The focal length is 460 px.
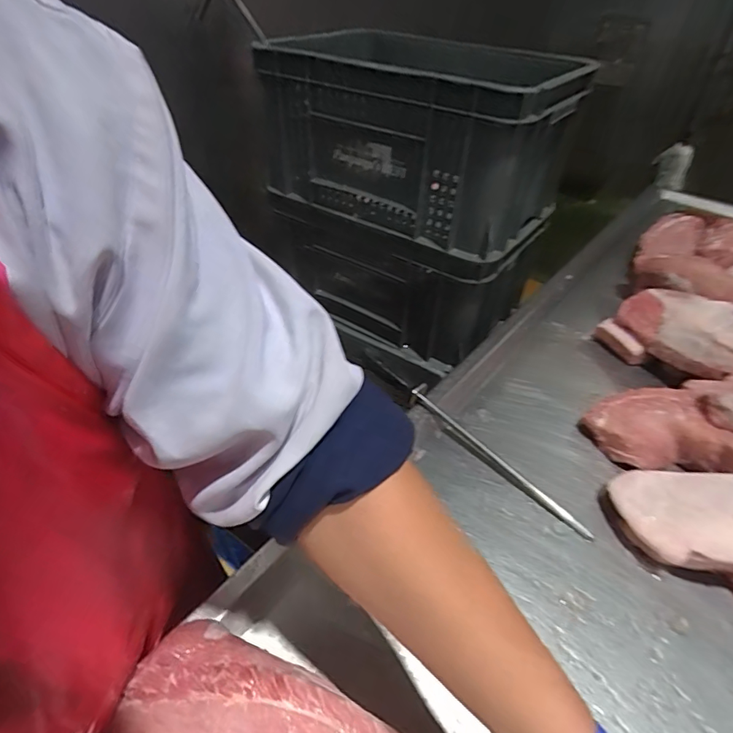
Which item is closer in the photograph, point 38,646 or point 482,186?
point 38,646

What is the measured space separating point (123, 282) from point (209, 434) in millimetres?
89

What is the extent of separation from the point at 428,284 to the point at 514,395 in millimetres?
250

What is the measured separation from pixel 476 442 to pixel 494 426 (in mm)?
60

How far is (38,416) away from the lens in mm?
217

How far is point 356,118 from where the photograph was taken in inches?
28.99

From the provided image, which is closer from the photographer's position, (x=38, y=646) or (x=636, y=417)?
(x=38, y=646)

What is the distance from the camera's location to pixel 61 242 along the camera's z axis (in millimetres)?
195

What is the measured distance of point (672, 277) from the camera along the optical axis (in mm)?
902

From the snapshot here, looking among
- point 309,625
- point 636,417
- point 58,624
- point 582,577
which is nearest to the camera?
point 58,624

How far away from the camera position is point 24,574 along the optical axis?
0.788 feet

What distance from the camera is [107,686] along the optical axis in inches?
13.77

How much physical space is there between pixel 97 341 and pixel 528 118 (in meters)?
0.61

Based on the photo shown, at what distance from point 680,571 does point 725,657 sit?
0.295 ft

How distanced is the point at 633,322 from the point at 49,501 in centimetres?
90.9

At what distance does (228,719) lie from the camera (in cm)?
36.9

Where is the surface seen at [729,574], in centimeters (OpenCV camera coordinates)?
(42.9, 24.6, 54.0)

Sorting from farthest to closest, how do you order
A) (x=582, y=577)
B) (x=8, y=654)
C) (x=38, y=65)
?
(x=582, y=577), (x=8, y=654), (x=38, y=65)

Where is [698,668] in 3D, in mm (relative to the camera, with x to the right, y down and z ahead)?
(351, 319, 483)

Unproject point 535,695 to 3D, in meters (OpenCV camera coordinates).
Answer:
(0.090, 0.175, 0.244)

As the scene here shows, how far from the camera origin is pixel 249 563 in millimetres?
510

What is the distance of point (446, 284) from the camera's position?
2.665 feet

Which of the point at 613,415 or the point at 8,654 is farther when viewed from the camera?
the point at 613,415
